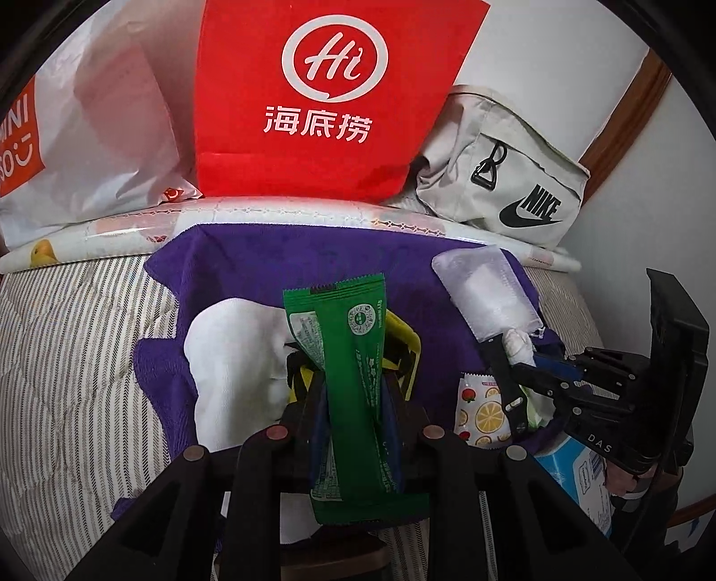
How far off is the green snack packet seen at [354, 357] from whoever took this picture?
12.3 cm
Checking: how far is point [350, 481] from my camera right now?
10.2 cm
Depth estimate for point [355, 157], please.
24.0 cm
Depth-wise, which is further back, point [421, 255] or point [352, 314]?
point [421, 255]
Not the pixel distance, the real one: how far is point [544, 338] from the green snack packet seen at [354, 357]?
23.2 cm
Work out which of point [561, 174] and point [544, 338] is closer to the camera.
point [544, 338]
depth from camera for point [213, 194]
24.0 cm
